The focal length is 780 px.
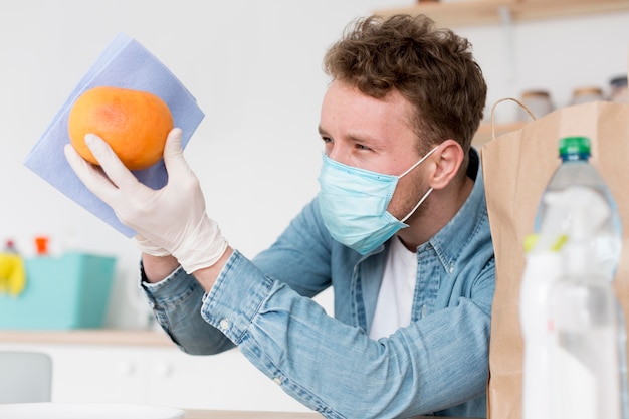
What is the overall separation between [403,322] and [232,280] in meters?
0.52

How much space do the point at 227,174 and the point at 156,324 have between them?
0.58 metres

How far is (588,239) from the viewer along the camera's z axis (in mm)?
562

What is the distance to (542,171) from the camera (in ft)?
2.50

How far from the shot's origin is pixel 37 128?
296 cm

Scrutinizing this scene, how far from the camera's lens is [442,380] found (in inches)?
40.6

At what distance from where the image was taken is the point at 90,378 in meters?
2.45

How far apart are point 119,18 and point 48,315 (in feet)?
3.69

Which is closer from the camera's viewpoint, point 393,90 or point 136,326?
point 393,90

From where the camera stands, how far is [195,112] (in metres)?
1.02

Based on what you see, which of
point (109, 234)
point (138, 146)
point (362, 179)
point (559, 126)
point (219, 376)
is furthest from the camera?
point (109, 234)

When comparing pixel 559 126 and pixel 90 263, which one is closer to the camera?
pixel 559 126

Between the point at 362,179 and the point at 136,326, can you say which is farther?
the point at 136,326

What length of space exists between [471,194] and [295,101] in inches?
59.9

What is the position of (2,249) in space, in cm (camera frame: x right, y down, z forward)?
(-113, 15, 283)

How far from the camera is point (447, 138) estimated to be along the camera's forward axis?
1337 mm

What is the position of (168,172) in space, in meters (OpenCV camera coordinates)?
(-0.18, -0.05, 0.96)

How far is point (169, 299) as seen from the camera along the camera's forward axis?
48.1 inches

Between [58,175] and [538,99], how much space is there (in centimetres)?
176

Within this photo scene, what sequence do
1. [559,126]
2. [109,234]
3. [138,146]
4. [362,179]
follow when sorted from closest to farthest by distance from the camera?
1. [559,126]
2. [138,146]
3. [362,179]
4. [109,234]

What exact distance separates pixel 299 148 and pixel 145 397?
97 centimetres

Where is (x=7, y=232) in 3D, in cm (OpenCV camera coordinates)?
(-115, 9, 295)

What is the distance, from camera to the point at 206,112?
9.21ft
